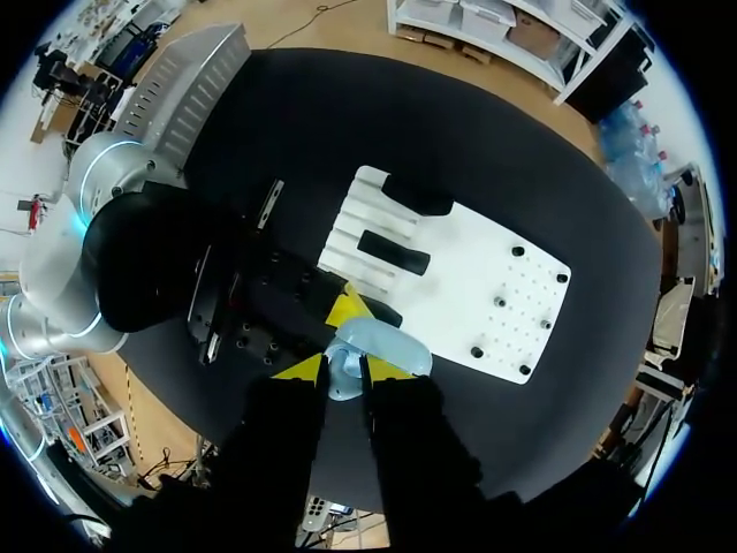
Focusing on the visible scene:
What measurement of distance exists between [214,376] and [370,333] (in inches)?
11.61

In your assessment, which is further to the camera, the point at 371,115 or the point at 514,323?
the point at 371,115

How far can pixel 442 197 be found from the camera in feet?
0.680

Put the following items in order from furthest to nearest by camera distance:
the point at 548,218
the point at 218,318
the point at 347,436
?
the point at 347,436, the point at 548,218, the point at 218,318

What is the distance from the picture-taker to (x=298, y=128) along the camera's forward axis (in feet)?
0.854

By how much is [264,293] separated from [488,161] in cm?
30.6

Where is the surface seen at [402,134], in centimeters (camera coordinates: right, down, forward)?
(5.6, -15.5, 24.7)

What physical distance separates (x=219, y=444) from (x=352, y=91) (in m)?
0.575

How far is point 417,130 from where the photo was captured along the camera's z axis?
0.245m

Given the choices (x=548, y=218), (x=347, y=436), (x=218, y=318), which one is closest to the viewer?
(x=218, y=318)

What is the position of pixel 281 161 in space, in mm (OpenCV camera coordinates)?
(-86, -128, 263)

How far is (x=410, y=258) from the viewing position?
0.219 meters

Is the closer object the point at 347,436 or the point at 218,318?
the point at 218,318

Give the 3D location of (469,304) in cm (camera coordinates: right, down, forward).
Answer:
(12.2, 3.8, 23.7)

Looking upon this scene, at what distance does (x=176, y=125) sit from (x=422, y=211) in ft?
1.130

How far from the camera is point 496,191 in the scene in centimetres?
23.5

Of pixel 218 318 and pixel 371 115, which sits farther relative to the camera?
pixel 371 115

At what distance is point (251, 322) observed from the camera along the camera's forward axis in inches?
5.28

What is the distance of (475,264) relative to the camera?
0.236m

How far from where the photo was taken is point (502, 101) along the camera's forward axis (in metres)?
0.230

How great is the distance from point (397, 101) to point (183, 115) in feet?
0.971

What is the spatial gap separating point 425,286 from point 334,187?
0.471ft

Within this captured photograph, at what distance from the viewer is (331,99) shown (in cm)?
25.6
